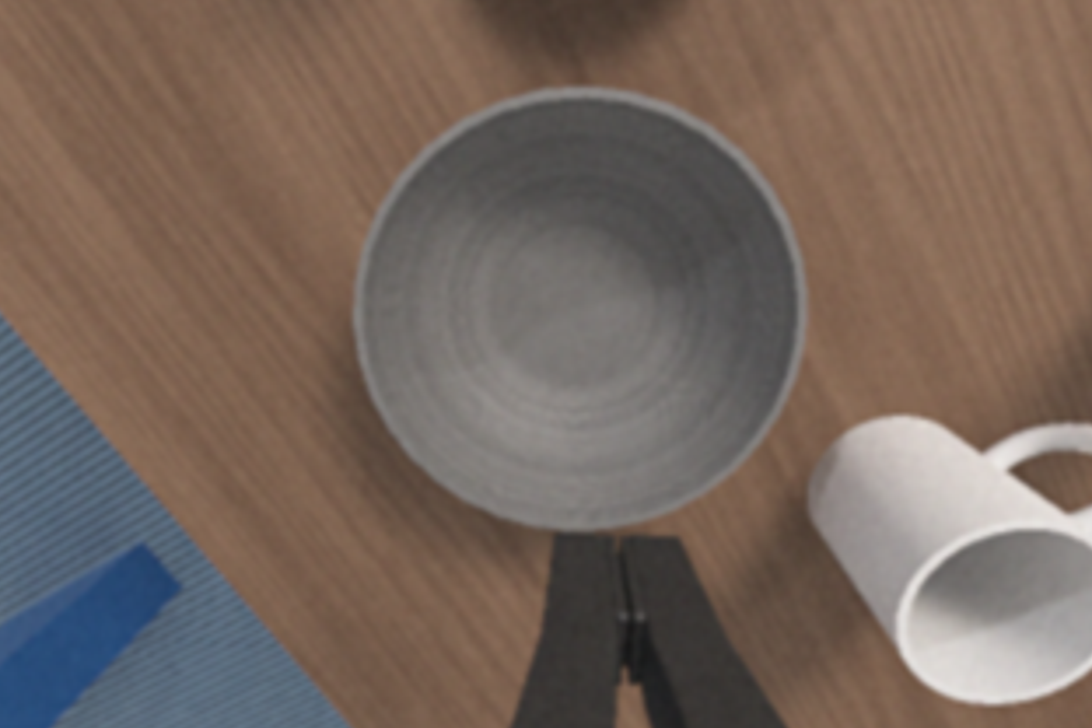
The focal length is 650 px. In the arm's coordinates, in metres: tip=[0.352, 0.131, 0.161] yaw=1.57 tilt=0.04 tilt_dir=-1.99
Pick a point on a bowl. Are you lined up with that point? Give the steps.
Bowl: at (579, 309)
Going straight down, the gripper lands at: (591, 328)
Offset right in the picture ≈ -0.006 m
Offset up in the picture ≈ 0.008 m
Picture right, in the arm's axes = (cos(yaw), sin(yaw)) = (cos(1.57), sin(1.57)) = (0.001, 1.000)
Picture up, in the arm's axes = (-sin(yaw), cos(yaw)) = (-1.000, 0.001)
Move = offset right × picture right + offset up × picture up = -0.006 × (0.001, 1.000) + 0.008 × (-1.000, 0.001) = (-0.008, -0.006) m
New position = tip + move = (0.352, 0.131) + (-0.008, -0.006) = (0.344, 0.125) m
Length of the move = √((-0.008)² + (-0.006)²) = 0.010 m
Lined up (within 0.02 m)? 0.010 < 0.02, so yes
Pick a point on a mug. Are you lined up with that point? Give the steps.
Mug: at (999, 586)
Going straight down, the gripper lands at: (591, 328)
Offset right in the picture ≈ 0.170 m
Offset up in the picture ≈ -0.091 m
Picture right, in the arm's axes = (cos(yaw), sin(yaw)) = (cos(1.57), sin(1.57)) = (0.001, 1.000)
Picture up, in the arm's axes = (-sin(yaw), cos(yaw)) = (-1.000, 0.001)
Move = offset right × picture right + offset up × picture up = 0.170 × (0.001, 1.000) + (-0.091) × (-1.000, 0.001) = (0.091, 0.170) m
New position = tip + move = (0.352, 0.131) + (0.091, 0.170) = (0.443, 0.301) m
Length of the move = √(0.091² + 0.170²) = 0.193 m
Lined up (within 0.02 m)? 0.193 ≥ 0.02, so no
